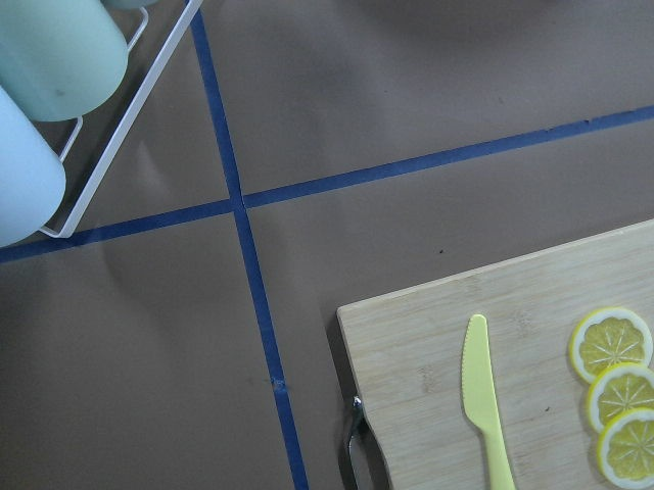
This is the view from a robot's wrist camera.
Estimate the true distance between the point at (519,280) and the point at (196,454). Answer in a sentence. The real-world distance between the point at (519,280) and the point at (196,454) is approximately 26.0 centimeters.
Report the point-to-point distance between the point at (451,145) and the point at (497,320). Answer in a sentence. Going straight from the point at (451,145) to the point at (497,320) covers 13.0 centimeters.
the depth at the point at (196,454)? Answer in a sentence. The distance from the camera to the point at (196,454) is 33.8 centimeters.
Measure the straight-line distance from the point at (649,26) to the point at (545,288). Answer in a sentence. The distance of the point at (649,26) from the point at (545,288) is about 21.8 centimeters.
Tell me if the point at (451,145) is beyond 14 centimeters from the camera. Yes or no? Yes.
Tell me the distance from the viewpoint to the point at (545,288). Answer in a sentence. The estimated depth of the point at (545,288) from the camera is 33.6 centimeters.
